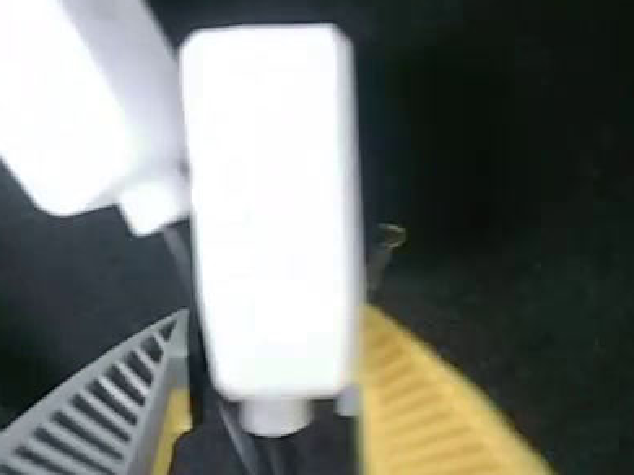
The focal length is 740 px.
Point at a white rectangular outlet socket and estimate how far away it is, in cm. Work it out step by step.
Position in the image: (267, 90)
Endpoints: (264, 27), (284, 395)
Size in pixels = √((284 - 264)² + (395 - 27)²) = 369 px
Real size ≈ 5.2 cm
Distance from the camera = focal length × real size / size in pixels = 740 × 5.2 / 369 = 10.4 cm
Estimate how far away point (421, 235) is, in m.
0.14
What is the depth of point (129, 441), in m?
0.10
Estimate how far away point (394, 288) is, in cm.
13.9
